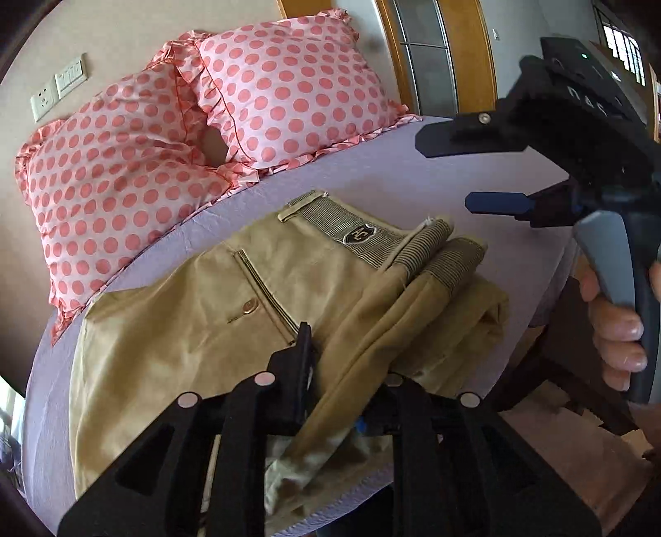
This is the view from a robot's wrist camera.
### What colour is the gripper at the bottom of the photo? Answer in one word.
Black

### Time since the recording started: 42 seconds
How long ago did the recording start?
The recording started 42 seconds ago.

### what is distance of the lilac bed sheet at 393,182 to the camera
0.294 meters

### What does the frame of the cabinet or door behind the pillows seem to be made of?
Wood

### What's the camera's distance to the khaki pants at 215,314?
0.162 meters

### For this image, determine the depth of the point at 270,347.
0.135 meters

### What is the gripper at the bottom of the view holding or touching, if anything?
The gripper's jaws are touching the tan garment on the bed.

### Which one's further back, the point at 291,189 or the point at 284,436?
the point at 291,189

